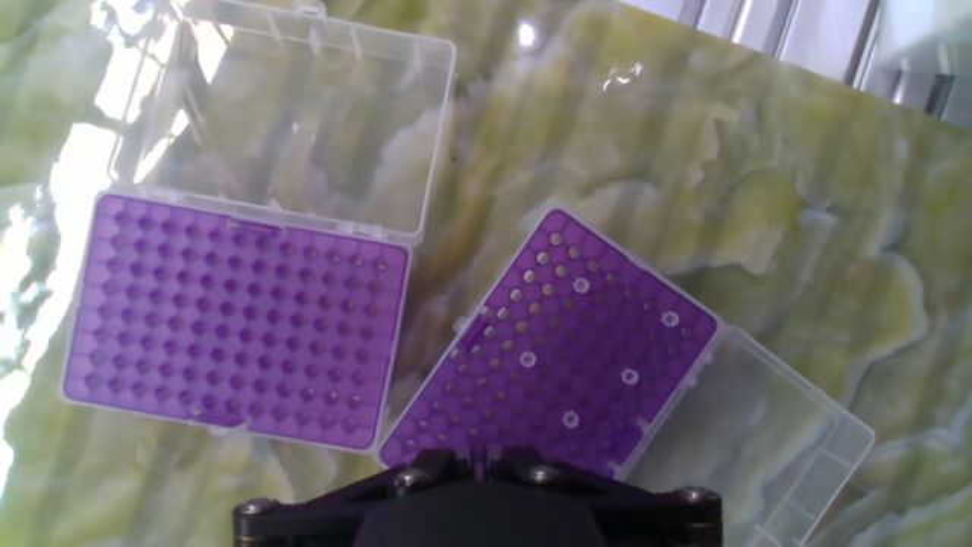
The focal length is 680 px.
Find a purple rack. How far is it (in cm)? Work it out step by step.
Position in the image: (240, 312)
Opposite edges: (81, 295), (394, 351)
Size in pixels = sqrt((394 - 81)^2 + (351 - 295)^2) = 318 px
Actual size ≈ 12.0 cm
Depth = focal length * actual size / size in pixels = 680 * 12.0 / 318 = 25.7 cm
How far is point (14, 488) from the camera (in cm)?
30.4
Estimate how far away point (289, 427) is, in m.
0.26
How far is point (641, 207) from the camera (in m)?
0.31
